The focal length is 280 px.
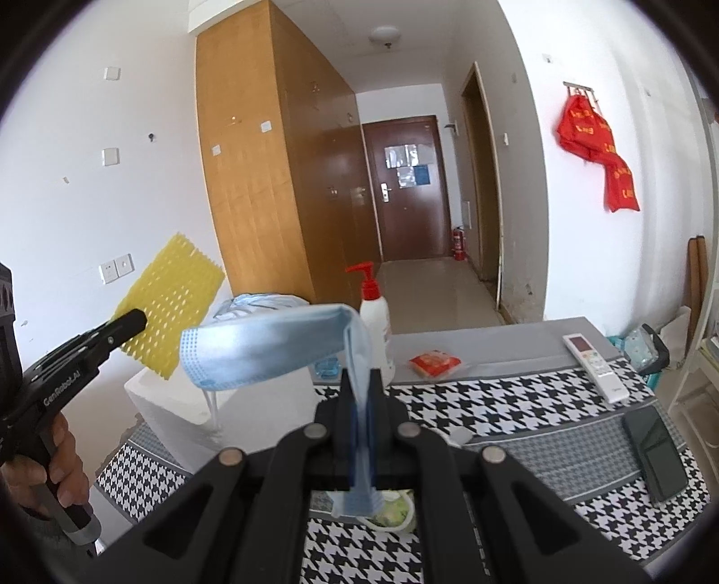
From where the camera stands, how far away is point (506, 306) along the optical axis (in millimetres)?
1909

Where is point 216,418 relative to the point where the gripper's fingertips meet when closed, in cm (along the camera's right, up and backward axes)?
(-11.9, -5.6, -6.1)

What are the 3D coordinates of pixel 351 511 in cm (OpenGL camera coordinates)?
(-0.4, -8.6, -9.2)

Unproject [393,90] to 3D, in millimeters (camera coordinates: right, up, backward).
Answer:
(457, 2970, -2927)

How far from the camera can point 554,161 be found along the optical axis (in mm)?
908

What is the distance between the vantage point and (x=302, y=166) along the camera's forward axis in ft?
4.747

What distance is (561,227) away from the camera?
1.025m

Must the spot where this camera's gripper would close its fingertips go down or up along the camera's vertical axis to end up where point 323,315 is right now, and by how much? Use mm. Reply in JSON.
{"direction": "up", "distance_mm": 33}

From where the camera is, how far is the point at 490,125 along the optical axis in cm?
152.1

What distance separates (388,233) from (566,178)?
297.5cm

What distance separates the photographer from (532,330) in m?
0.491

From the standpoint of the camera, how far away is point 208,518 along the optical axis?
0.041 metres

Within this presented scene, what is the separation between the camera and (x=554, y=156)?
0.896 metres

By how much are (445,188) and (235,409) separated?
3.816 metres

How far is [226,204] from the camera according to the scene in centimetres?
142.0

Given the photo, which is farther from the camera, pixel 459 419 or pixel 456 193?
pixel 456 193

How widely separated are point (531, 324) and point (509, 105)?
1.414 meters

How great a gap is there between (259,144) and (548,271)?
1.646m

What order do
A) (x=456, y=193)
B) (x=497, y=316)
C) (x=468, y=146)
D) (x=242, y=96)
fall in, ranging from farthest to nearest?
(x=456, y=193) → (x=468, y=146) → (x=497, y=316) → (x=242, y=96)

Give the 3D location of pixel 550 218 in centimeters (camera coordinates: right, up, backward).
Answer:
(89.9, 41.1, -102.6)

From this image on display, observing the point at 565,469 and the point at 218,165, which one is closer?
the point at 565,469

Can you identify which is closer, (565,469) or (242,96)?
(565,469)

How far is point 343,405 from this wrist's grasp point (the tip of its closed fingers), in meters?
0.039

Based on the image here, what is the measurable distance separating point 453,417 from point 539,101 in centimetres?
138.0

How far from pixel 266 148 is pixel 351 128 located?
1875mm

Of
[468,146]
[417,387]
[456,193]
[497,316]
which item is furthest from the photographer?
[456,193]

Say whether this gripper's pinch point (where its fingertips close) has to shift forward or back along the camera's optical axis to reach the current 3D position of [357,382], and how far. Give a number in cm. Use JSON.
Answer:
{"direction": "back", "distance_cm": 3.1}
